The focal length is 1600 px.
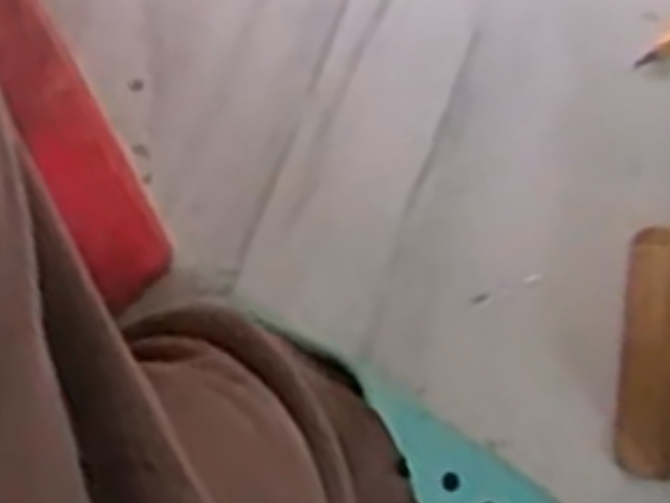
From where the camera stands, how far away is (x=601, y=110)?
31.05 inches

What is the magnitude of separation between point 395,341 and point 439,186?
0.278 ft

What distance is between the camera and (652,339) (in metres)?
0.734

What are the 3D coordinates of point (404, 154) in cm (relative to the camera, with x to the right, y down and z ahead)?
(3.4, -4.8, 78.2)

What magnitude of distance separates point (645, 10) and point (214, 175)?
0.236 metres

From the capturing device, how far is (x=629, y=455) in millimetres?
723

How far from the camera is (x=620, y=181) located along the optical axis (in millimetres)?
775

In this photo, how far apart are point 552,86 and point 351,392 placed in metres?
0.215

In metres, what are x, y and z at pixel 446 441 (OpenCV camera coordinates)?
(0.048, 0.081, 0.688)

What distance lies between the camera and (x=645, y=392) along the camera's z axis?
28.54 inches

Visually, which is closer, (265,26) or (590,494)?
(590,494)

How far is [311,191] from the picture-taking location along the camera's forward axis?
0.772m

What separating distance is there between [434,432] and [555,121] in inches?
7.40

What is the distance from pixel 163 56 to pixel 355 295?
16.5cm

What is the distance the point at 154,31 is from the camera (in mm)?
812

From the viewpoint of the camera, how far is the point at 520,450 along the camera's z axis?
0.719m

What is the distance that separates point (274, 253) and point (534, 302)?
0.408 feet

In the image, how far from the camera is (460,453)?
68.9cm

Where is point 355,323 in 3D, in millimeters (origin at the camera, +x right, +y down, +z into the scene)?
(10, 33, 741)

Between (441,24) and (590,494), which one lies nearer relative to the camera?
(590,494)
